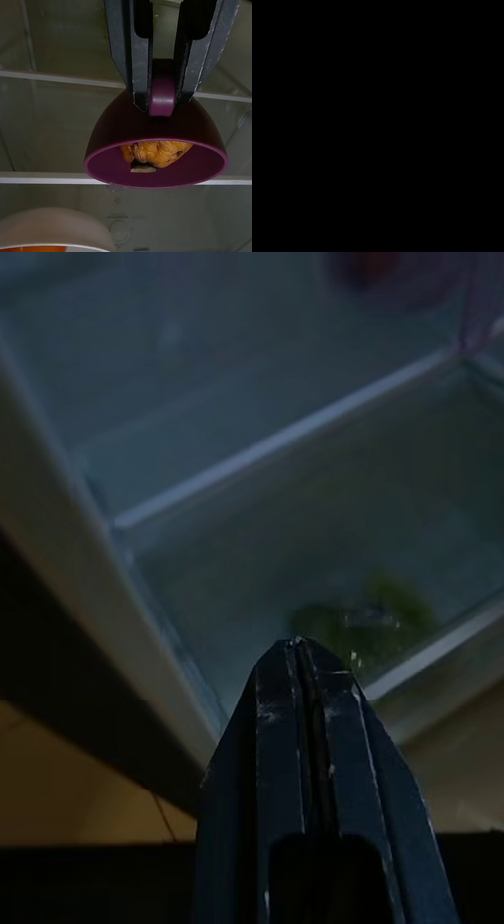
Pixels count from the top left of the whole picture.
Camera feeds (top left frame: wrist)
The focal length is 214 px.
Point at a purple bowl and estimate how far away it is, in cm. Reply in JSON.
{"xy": [154, 129], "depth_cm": 10.8}
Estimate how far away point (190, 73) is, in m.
0.07
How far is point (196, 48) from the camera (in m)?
0.07
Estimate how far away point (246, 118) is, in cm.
40.4
